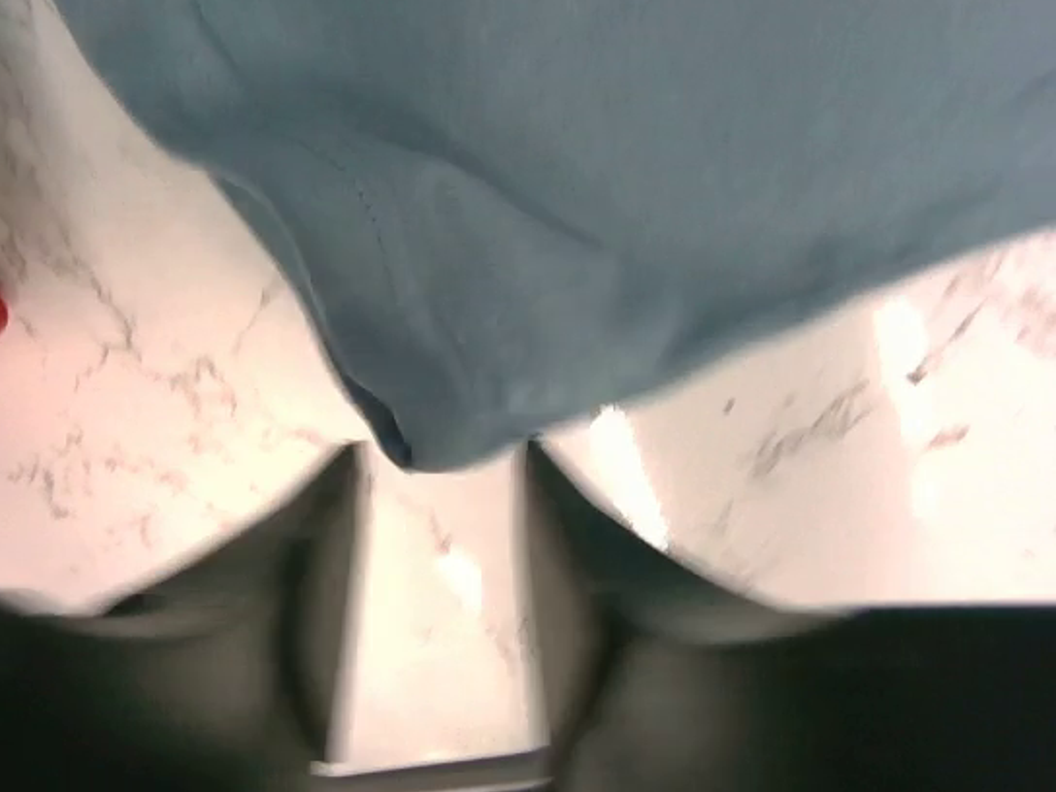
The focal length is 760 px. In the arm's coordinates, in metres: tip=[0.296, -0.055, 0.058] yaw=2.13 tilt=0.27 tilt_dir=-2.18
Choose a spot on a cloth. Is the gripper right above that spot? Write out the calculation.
Cloth: at (435, 416)
Spot straight below the gripper: (451, 372)
Offset right in the picture ≈ -0.003 m
Offset up in the picture ≈ -0.011 m
Picture right, in the arm's axes = (cos(yaw), sin(yaw)) = (cos(2.13), sin(2.13)) = (-0.531, 0.848)
Picture up, in the arm's axes = (-sin(yaw), cos(yaw)) = (-0.848, -0.531)
Move = offset right × picture right + offset up × picture up = -0.003 × (-0.531, 0.848) + (-0.011) × (-0.848, -0.531) = (0.011, 0.003) m
Target = tip + move = (0.296, -0.055) + (0.011, 0.003) = (0.307, -0.052) m
Length of the move = √(0.011² + 0.003²) = 0.011 m
Lined up (within 0.02 m)? 0.011 < 0.02, so yes
